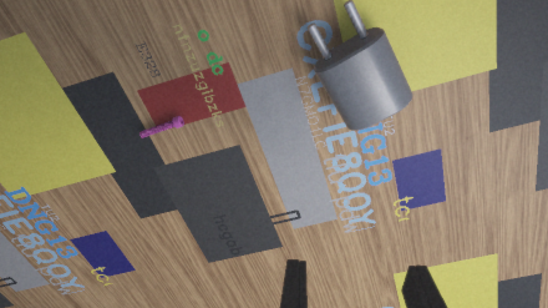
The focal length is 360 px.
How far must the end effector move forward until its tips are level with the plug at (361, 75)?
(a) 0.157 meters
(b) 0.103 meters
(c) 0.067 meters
c
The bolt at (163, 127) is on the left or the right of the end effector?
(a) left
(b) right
a
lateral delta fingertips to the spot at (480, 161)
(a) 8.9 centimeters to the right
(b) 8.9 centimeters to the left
a
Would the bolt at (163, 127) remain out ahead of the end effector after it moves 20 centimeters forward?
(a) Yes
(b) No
b
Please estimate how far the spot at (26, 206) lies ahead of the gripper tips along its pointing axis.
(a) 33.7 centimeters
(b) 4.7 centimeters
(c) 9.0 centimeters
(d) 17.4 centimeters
c
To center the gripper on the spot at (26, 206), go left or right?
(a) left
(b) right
a
